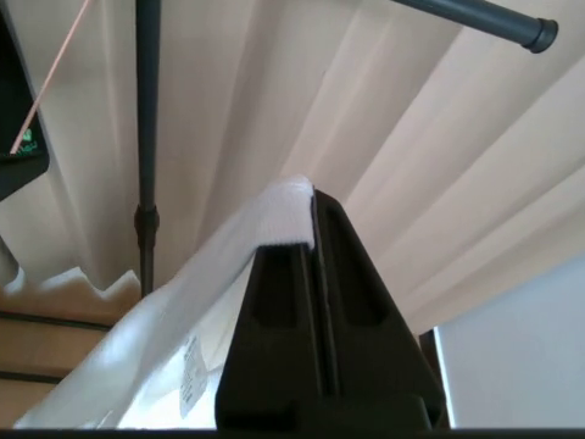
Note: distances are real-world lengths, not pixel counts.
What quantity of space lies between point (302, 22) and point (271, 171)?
11.15 inches

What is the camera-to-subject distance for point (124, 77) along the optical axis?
24.18 inches

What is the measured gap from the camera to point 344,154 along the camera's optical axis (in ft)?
2.414

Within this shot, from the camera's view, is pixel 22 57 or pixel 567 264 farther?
pixel 567 264

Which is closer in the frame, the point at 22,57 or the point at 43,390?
the point at 22,57

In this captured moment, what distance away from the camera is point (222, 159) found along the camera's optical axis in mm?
794

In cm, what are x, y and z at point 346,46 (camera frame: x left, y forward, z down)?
(-7.2, 53.6, -23.1)

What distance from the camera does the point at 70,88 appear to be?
23.64 inches

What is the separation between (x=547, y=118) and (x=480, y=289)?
670mm

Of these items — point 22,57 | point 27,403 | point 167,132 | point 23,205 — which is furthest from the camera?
point 27,403

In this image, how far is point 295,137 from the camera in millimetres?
664

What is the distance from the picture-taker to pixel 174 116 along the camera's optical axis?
2.050ft

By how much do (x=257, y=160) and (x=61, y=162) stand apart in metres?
0.358

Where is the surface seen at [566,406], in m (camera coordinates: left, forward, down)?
(-0.623, 0.929, 0.427)

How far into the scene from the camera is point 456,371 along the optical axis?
1305 mm

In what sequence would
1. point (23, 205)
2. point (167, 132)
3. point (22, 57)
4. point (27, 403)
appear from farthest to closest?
1. point (27, 403)
2. point (23, 205)
3. point (167, 132)
4. point (22, 57)

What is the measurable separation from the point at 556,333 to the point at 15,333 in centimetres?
142.9

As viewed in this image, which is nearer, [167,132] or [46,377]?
[167,132]

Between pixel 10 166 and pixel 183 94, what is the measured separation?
1.005 feet

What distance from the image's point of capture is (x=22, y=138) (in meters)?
0.638

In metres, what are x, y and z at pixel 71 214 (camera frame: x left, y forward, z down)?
(0.490, 0.857, -0.012)

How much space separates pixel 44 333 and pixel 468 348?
1279 millimetres

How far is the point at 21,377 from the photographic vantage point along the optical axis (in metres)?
1.036
